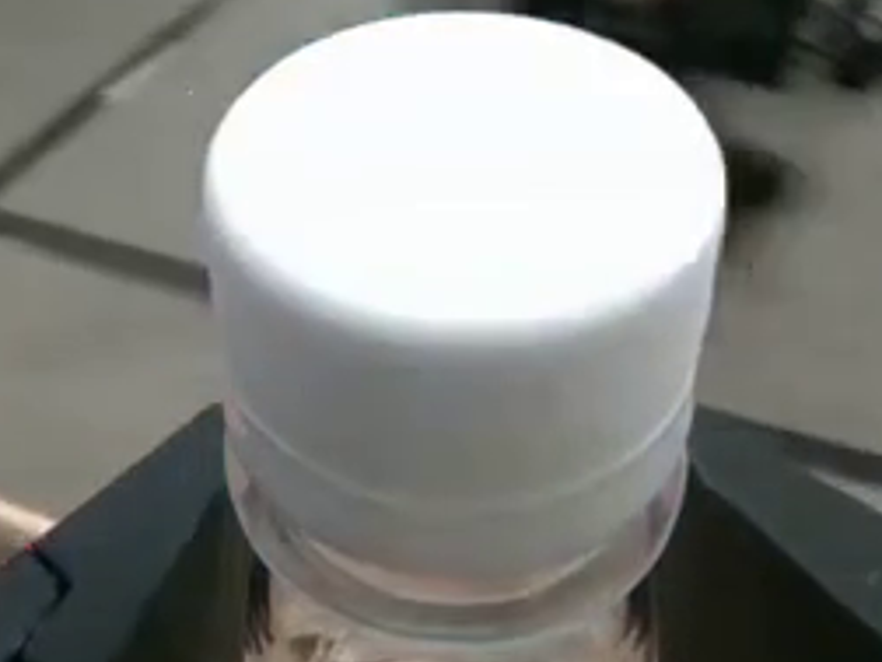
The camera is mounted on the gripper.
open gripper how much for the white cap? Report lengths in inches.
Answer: 1.1 in
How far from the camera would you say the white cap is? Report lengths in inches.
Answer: 2.6 in
